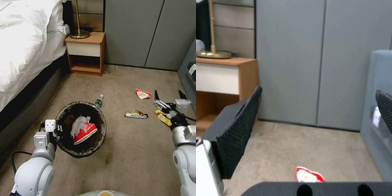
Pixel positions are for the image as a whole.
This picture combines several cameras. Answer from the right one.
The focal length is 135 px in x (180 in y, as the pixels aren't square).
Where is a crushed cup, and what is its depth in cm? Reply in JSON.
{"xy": [309, 175], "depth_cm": 70.0}
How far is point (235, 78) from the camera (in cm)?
86.9
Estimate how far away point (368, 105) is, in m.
1.063
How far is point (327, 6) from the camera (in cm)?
105.5
